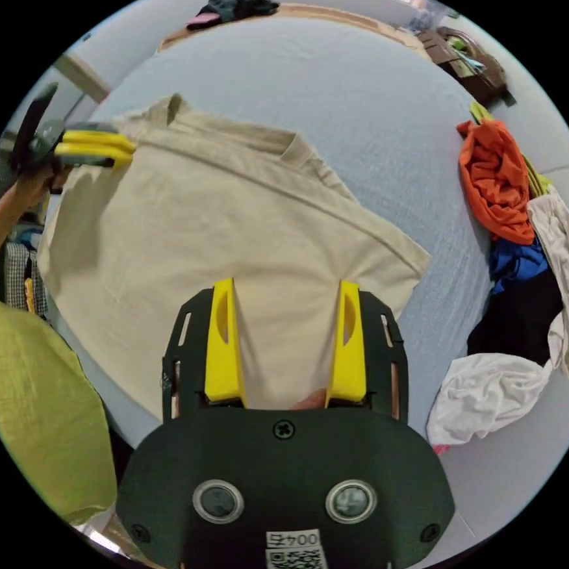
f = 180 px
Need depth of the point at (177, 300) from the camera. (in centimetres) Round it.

I'd estimate 22 cm.

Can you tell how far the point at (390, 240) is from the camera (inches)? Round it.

Estimated at 8 in.

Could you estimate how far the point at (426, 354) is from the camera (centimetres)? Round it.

About 23 cm from the camera.

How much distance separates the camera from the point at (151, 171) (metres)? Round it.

Estimated at 0.21 m.

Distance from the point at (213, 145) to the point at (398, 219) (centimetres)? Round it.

~29 cm

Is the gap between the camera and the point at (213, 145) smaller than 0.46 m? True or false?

True.

